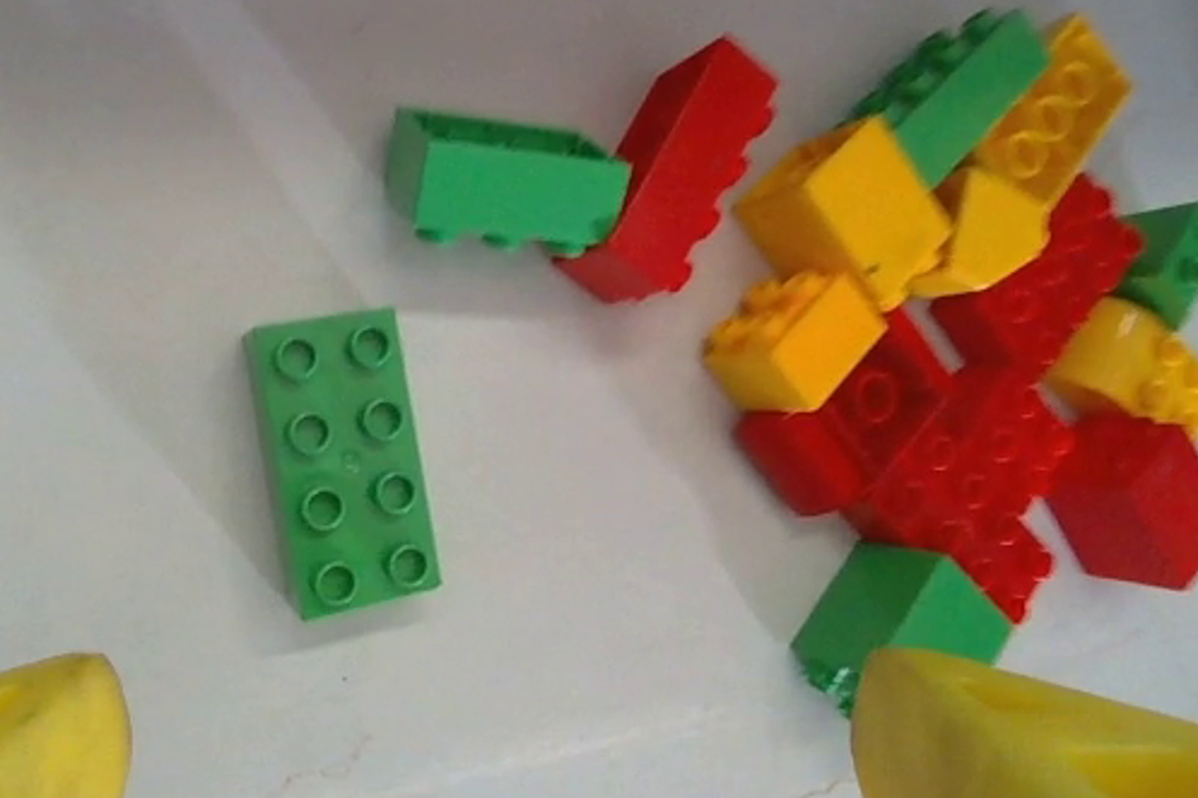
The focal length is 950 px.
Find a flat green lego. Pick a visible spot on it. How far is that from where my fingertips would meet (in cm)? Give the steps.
Where the fingertips would meet: pixel (489, 701), depth ≈ 9.4 cm
Flat green lego: pixel (341, 461), depth ≈ 20.2 cm
Ahead = object depth - fingertip depth = 20.2 - 9.4 = 10.8 cm
Right of the fingertips ≈ -3.0 cm
Down from the fingertips ≈ -1.1 cm
Straight-line distance = sqrt(ahead^2 + right^2 + down^2) = sqrt(10.8^2 + (-3.0)^2 + (-1.1)^2) = 11.3 cm
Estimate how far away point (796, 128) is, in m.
0.27
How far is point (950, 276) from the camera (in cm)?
24.9
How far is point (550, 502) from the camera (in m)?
0.24
